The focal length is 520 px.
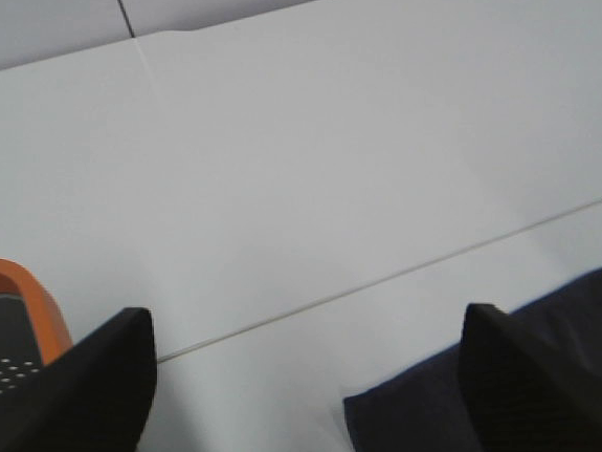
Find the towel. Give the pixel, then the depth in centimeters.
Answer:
(414, 417), 42.1 centimeters

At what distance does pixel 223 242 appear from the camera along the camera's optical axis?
1.846 ft

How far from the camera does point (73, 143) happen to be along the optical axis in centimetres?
70.3

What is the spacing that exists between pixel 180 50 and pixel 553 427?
2.811 ft

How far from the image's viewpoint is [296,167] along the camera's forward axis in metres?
0.633

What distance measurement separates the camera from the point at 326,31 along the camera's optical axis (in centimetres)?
84.3

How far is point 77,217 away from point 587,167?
0.589 meters

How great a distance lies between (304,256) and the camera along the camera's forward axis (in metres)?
0.541

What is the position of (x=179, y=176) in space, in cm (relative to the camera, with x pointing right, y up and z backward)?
(-15.0, 6.1, -64.0)

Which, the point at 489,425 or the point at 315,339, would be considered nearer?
the point at 489,425

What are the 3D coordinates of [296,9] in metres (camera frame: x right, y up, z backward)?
(-0.007, 0.380, -0.901)

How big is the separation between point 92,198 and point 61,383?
58.4cm

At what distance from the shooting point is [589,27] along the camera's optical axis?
78.1cm

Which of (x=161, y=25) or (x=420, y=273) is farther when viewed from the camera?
(x=161, y=25)

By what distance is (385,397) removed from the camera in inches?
17.04

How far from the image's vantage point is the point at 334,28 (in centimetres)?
84.6

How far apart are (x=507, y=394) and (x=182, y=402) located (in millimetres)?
396

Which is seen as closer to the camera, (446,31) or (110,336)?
(110,336)
